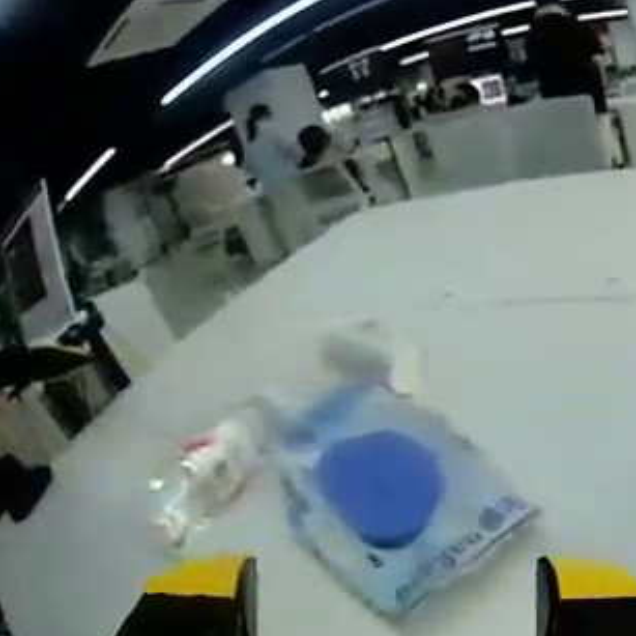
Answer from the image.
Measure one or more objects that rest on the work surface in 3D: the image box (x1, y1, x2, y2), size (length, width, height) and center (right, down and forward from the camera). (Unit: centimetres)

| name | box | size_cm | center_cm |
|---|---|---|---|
| blue plastic packet | [276, 385, 537, 617] | [20.2, 12.7, 2.1] | [3.7, 11.1, 28.0] |

